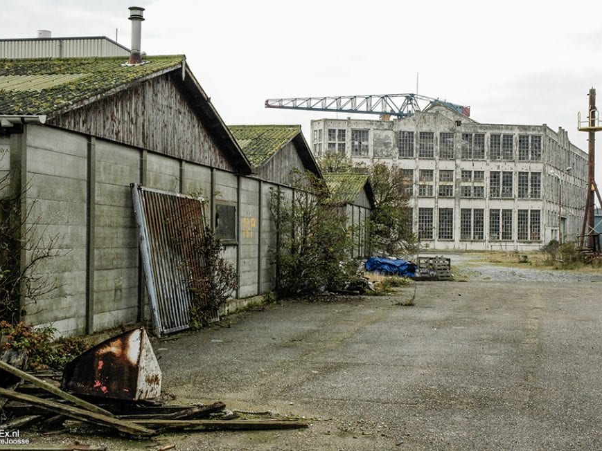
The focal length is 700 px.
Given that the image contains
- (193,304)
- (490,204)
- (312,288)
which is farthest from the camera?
(490,204)

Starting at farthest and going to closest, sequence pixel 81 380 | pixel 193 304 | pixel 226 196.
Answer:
pixel 226 196 > pixel 193 304 > pixel 81 380

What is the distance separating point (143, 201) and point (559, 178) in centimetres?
6850

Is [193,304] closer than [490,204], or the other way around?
[193,304]

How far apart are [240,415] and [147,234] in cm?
523

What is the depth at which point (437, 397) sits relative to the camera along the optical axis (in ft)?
23.7

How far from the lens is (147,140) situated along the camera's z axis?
11.5 metres

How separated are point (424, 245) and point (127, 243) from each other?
57.0 m

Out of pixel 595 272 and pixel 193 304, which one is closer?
pixel 193 304

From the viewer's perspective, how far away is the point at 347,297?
1860 cm

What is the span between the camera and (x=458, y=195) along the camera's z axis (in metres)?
68.2

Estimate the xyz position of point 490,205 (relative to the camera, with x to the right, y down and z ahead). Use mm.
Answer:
(18691, -1944, 68547)

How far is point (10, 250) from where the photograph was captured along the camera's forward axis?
828 cm

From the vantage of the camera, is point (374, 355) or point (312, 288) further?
point (312, 288)

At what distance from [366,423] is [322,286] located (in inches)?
502

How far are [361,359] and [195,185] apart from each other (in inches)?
220

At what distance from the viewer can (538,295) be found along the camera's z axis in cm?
2005

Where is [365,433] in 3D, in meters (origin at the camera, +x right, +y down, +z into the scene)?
(0.55, 1.77, 5.91)

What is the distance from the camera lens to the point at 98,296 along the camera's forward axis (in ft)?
32.9

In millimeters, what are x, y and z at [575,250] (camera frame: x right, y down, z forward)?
(13766, 1269, 34941)

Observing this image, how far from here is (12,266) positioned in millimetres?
8304

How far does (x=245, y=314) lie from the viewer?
14.8 m

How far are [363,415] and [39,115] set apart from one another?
516 cm
